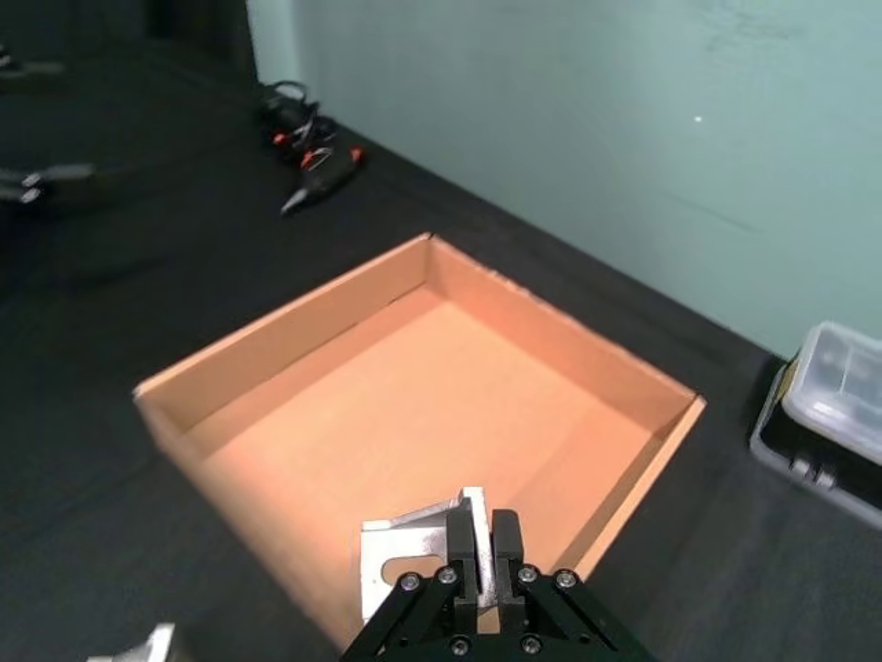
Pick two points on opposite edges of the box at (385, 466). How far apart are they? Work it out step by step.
True span ≈ 21.5 cm
Edges: (245, 542), (613, 344)
Span in pixels = √((613 - 245)² + (542 - 344)²) = 418 px
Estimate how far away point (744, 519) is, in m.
0.28
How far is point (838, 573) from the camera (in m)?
0.27
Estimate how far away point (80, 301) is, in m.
0.34
